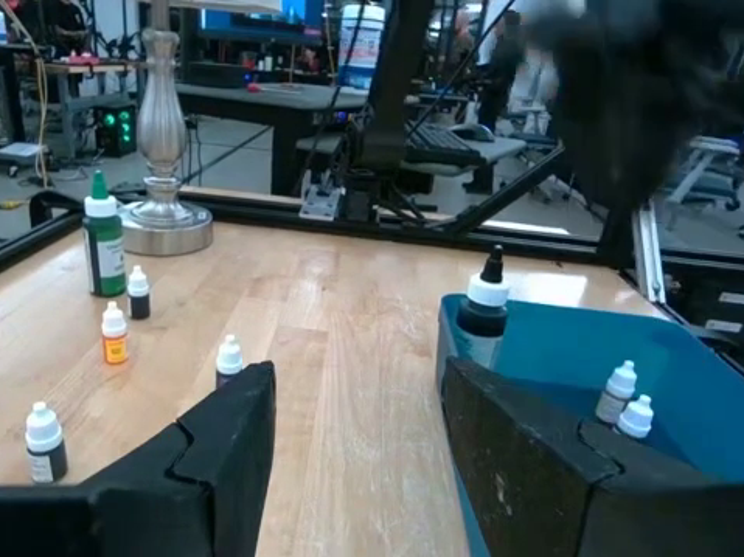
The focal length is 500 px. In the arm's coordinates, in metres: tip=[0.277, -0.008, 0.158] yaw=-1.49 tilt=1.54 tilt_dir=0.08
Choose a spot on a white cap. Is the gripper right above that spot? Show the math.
White cap: pixel (488, 295)
Spot straight below the gripper: below the image
Error right in the image: about 0.121 m
Error up in the image: about 0.228 m
Image right, in the arm's axes = (cos(yaw), sin(yaw)) = (cos(-1.49), sin(-1.49)) = (0.081, -0.997)
Image up, in the arm's axes = (-sin(yaw), cos(yaw)) = (0.997, 0.081)
Move = error right * image right + error up * image up = 0.121 * (0.081, -0.997) + 0.228 * (0.997, 0.081) = (0.237, -0.102) m
Target = tip + move = (0.277, -0.008) + (0.237, -0.102) = (0.514, -0.110) m
Distance to move = sqrt(0.237^2 + (-0.102)^2) = 0.258 m
Lined up (within 0.02 m)? 0.258 >= 0.02, so no
